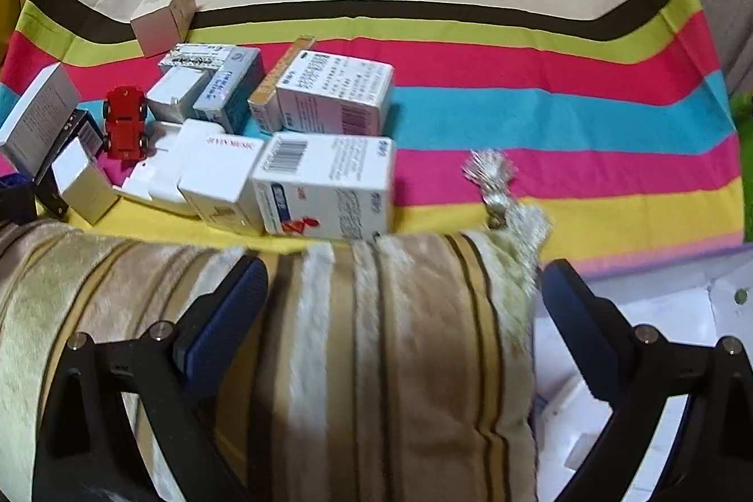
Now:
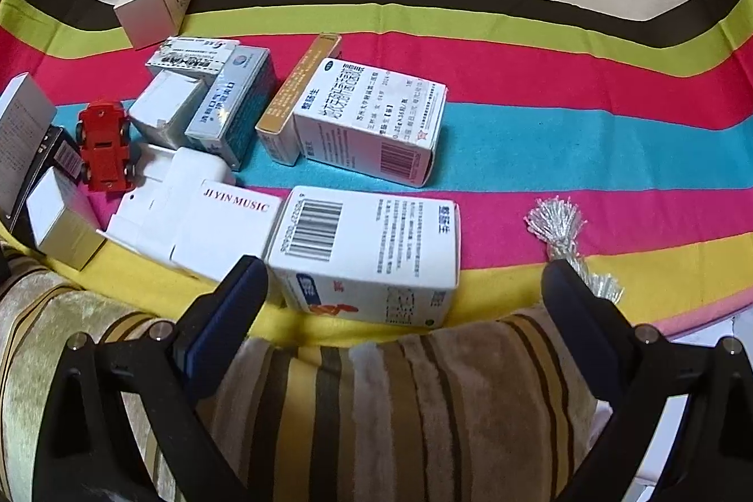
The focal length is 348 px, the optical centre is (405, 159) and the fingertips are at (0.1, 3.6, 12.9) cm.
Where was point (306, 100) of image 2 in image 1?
[286, 78]
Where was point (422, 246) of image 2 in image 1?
[364, 163]
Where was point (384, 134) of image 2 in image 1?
[342, 97]
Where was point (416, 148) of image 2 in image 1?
[366, 107]
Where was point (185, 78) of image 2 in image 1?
[193, 70]
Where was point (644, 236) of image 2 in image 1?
[580, 186]
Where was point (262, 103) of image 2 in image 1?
[253, 86]
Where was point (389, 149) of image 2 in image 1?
[347, 110]
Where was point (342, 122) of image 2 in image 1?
[311, 91]
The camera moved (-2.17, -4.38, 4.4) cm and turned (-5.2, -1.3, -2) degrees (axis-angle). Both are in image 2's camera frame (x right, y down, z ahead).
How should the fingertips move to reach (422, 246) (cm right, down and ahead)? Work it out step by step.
In image 1: (364, 163)
Lens distortion: small
With the camera's turn undone = (364, 163) rotated by (5.2, 1.3, 2) degrees = (372, 130)
Parallax in y = 130 - 246 = -116 px
Pixels from centre = 130 - 159 = -29 px
Depth = (focal length * move down - pixels from centre * move ahead) / parallax = (348 * (-4.38) - (-29) * 4.4) / (-116) = (-1524.24 - (-127.6)) / (-116) = -1396.64 / (-116) = 12.0 cm
Right of the camera = (x - centre x) * depth / focal length = (422 - 405) * 12.0 / 348 = 0.6 cm
Down from the camera = (y - centre y) * depth / focal length = (246 - 159) * 12.0 / 348 = 3.0 cm
Offset = (right, down, depth) - fingertips = (0.6, 3.0, 12.0) - (0.1, 3.6, 12.9) = (0.5, -0.6, -0.9) cm
Would closing now pinch that exact spot? yes
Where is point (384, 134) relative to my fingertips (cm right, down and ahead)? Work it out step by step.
In image 1: (342, 97)
Lens distortion: small
With the camera's turn undone = (342, 97) rotated by (5.2, 1.3, 2) degrees = (352, 62)
Parallax in y = 62 - 134 = -72 px
Pixels from centre = 62 - 159 = -97 px
Depth = (focal length * move down - pixels from centre * move ahead) / parallax = (348 * (-4.38) - (-97) * 4.4) / (-72) = (-1524.24 - (-426.8)) / (-72) = -1097.44 / (-72) = 15.2 cm
Right of the camera = (x - centre x) * depth / focal length = (384 - 405) * 15.2 / 348 = -0.9 cm
Down from the camera = (y - centre y) * depth / focal length = (134 - 159) * 15.2 / 348 = -1.1 cm
Offset = (right, down, depth) - fingertips = (-0.9, -1.1, 15.2) - (0.1, 3.6, 12.9) = (-1.0, -4.7, 2.3) cm
Would closing now pinch that exact spot? no
